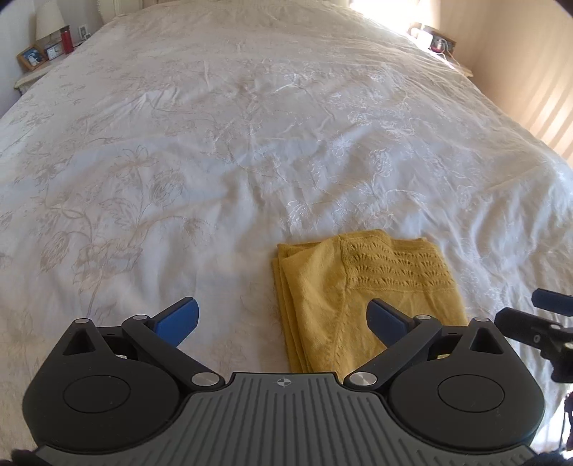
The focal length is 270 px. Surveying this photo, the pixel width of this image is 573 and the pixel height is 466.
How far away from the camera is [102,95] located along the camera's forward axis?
16.99 inches

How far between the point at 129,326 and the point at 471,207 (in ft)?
1.61

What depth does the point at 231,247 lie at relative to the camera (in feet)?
0.93

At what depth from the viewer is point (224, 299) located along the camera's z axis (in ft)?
0.83

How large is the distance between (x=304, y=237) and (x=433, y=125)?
17.80 inches

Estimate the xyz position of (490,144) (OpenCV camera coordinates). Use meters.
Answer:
(0.519, -0.236, 0.490)

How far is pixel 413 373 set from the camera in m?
0.06

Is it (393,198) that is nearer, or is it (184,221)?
(184,221)

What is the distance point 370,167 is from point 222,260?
25.7 cm

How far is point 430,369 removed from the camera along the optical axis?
62 mm

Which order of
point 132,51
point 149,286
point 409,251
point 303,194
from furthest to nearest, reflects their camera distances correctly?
point 132,51 > point 303,194 > point 409,251 > point 149,286

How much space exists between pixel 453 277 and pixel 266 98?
0.43m

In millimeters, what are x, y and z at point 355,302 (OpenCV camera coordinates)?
(69, 60, 246)

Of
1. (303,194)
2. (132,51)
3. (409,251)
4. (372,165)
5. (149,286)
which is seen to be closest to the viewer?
(149,286)

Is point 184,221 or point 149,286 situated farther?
point 184,221

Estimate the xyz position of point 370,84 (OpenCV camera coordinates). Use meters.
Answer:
(0.219, -0.390, 0.569)

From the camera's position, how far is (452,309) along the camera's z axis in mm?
243

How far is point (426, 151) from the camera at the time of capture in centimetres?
43.3

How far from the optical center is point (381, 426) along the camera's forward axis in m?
0.04

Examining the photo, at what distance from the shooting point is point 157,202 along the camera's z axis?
0.985 ft

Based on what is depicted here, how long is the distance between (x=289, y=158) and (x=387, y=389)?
0.35m

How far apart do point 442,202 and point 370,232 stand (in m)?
0.18
